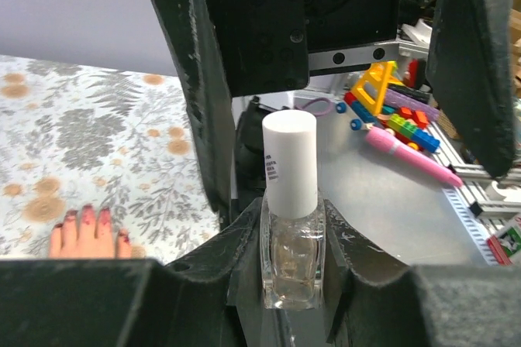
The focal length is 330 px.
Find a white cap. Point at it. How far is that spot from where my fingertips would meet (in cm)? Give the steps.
Where the fingertips would meet: pixel (292, 206), depth ≈ 14.9 cm
White cap: pixel (289, 161), depth ≈ 9.3 cm
Forward = object depth − fingertip depth = 9.3 − 14.9 = -5.6 cm
Right of the fingertips ≈ 0.0 cm
Down from the fingertips ≈ -2.0 cm
Distance = √(forward² + right² + down²) = √((-5.6)² + 0.0² + (-2.0)²) = 5.9 cm
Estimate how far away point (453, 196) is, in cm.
73.0
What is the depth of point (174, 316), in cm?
4.5
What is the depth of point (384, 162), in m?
0.748
